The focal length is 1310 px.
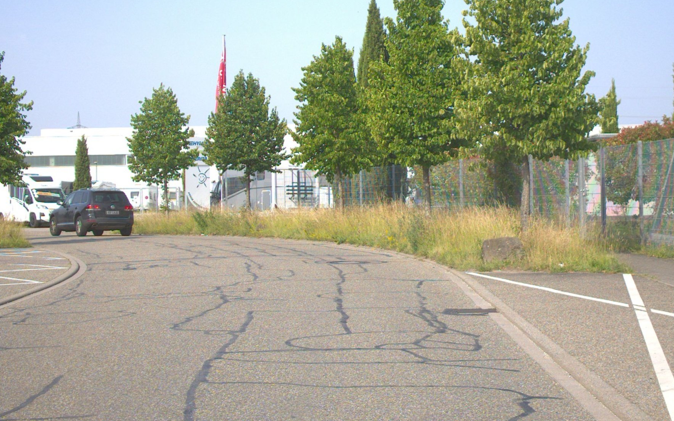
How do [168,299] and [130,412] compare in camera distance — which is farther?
[168,299]

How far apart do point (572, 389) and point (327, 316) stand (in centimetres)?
539

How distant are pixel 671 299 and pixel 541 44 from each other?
7560 mm

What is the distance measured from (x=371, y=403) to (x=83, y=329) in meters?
5.81

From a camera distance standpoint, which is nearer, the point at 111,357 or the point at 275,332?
the point at 111,357

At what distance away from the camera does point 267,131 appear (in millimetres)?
45302

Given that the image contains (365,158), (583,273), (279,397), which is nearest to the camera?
(279,397)

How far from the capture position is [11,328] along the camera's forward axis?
14.6 m

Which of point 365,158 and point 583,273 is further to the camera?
point 365,158

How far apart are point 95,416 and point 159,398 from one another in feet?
2.55

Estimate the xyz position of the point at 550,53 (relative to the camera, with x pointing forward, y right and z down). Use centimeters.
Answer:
(2245, 366, -269)

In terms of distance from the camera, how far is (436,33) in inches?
1180

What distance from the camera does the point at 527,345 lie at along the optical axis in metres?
12.5

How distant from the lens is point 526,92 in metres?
21.9

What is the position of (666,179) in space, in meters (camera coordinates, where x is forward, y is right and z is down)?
(23.90, 6.03, -0.56)

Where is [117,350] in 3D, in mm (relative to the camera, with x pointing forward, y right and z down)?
(12053, -2019, 1284)

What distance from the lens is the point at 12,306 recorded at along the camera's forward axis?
17.6 meters

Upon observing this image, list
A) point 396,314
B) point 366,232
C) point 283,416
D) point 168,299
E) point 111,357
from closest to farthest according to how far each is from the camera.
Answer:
point 283,416 < point 111,357 < point 396,314 < point 168,299 < point 366,232

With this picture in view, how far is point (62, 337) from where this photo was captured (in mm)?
13356

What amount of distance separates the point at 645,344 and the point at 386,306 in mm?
4985

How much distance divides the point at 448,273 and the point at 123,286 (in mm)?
5504

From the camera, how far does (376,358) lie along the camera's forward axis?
11565 millimetres

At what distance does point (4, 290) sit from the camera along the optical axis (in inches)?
769
